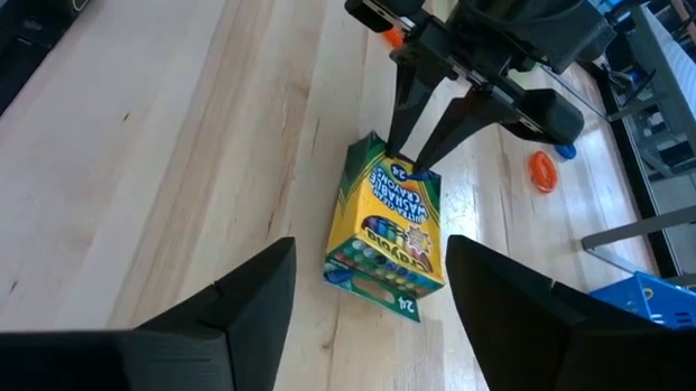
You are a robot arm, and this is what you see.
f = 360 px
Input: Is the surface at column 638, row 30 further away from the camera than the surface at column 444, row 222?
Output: Yes
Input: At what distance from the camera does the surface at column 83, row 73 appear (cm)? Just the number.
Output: 18.9
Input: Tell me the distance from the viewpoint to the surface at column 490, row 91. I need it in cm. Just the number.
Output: 24.9
